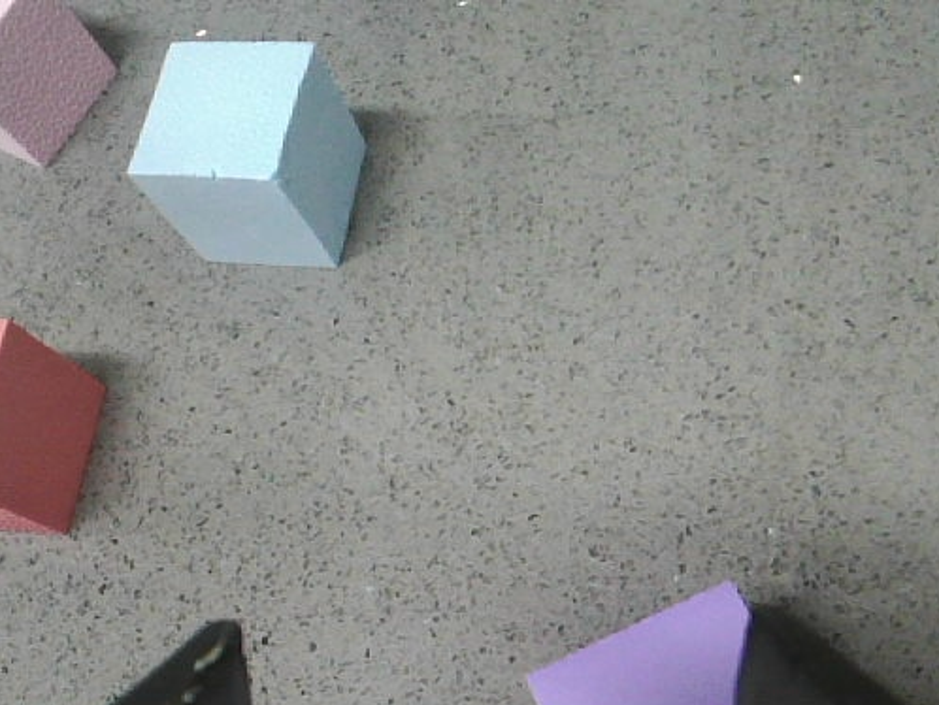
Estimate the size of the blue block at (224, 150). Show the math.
True span ≈ 9.0 cm
Endpoints: (137, 147), (363, 157)
Span in the image = √((363 − 137)² + (157 − 147)²) = 226 px
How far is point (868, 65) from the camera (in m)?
0.366
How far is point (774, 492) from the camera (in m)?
0.313
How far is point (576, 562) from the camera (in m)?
0.317
